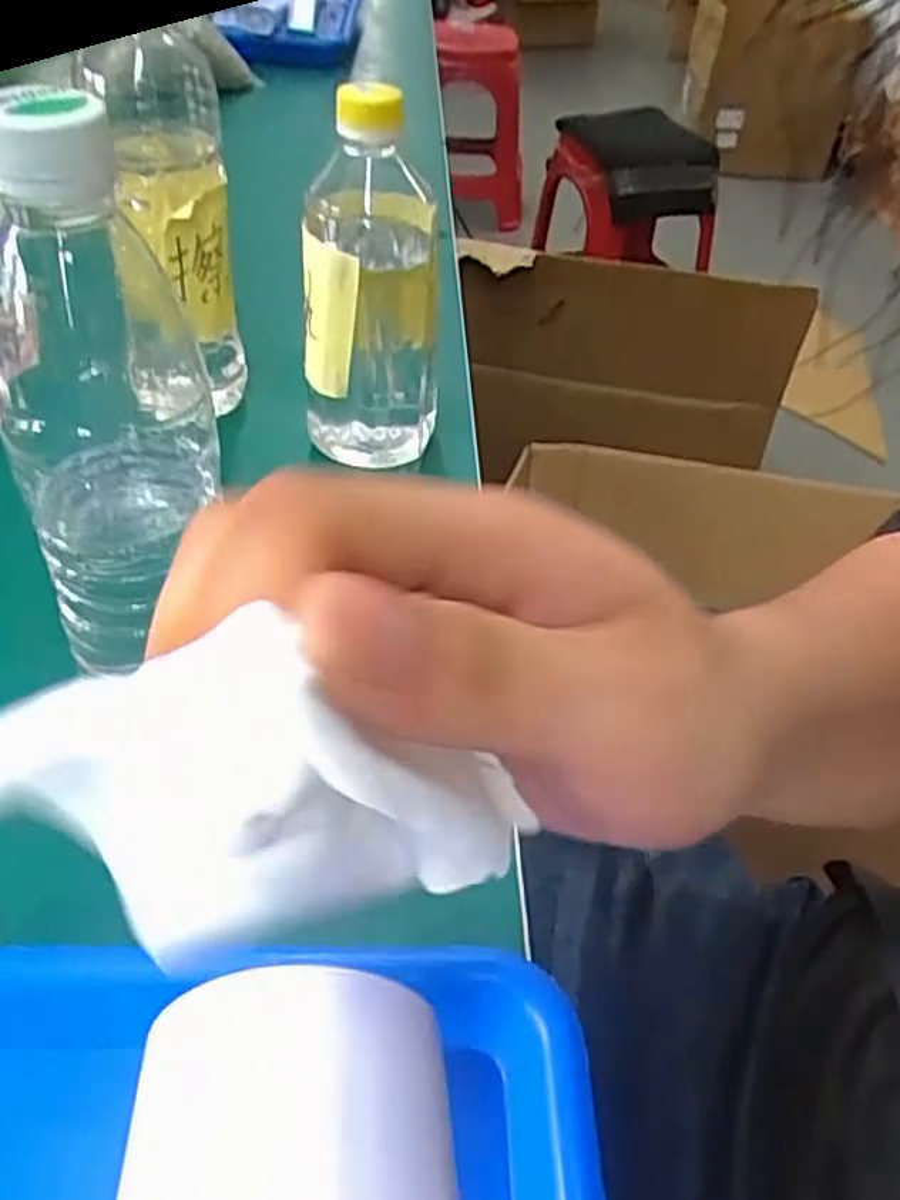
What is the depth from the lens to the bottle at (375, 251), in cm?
45.7
